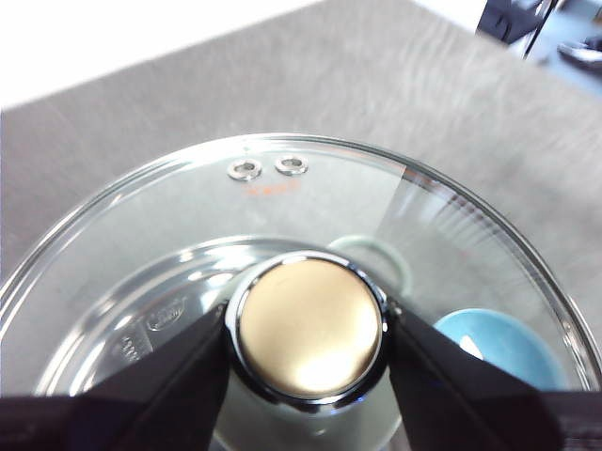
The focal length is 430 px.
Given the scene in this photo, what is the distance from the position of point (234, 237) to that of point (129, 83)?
0.516 m

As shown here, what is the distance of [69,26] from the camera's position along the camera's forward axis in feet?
1.784

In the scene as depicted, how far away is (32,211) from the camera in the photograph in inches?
18.15

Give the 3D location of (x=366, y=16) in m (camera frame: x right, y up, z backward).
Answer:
(0.109, 0.394, -0.803)

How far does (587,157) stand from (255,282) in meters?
0.664

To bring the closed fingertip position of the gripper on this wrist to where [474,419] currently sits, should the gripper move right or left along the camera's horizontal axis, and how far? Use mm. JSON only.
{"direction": "right", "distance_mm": 27}

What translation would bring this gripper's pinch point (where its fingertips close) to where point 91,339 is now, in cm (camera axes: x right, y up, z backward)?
(-8.3, -1.4, -4.0)

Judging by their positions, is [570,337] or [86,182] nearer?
[570,337]

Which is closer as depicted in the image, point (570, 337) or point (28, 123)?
point (570, 337)

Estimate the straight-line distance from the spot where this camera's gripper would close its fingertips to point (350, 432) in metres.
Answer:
0.036

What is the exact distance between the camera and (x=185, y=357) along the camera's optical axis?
9.3cm

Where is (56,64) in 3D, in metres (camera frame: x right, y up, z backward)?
(-0.332, 0.214, -0.566)

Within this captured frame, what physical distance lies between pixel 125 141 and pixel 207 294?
426 millimetres

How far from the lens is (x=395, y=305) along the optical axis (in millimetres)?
135

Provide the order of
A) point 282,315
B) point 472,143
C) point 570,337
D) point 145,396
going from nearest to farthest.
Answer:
point 145,396
point 282,315
point 570,337
point 472,143

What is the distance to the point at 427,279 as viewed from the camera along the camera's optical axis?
0.445 meters

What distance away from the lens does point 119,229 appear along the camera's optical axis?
19.3cm

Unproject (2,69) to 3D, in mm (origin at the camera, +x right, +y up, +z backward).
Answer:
(-374, 192, -522)

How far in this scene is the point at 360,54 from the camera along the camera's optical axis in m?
0.722

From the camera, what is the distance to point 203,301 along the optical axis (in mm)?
178

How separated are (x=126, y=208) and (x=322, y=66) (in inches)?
22.32

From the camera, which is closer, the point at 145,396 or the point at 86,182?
the point at 145,396

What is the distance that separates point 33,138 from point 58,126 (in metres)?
0.033

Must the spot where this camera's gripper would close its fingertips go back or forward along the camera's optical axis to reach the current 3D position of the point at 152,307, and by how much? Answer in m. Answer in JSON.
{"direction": "forward", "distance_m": 0.051}

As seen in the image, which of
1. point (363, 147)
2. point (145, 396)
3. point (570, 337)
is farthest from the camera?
point (363, 147)

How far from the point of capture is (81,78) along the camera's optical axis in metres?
0.602

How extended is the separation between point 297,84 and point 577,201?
0.421 m
